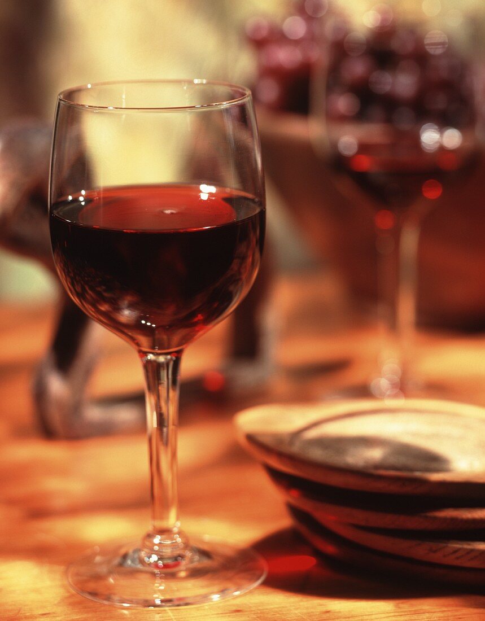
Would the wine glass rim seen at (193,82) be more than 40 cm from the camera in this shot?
Yep.

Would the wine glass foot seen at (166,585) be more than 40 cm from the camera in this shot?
Yep.

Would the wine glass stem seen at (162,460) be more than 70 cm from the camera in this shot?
Nope.

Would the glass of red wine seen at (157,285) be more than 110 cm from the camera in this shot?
Nope.

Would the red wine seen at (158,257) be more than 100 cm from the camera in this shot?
Nope.

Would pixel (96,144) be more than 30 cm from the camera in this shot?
Yep.

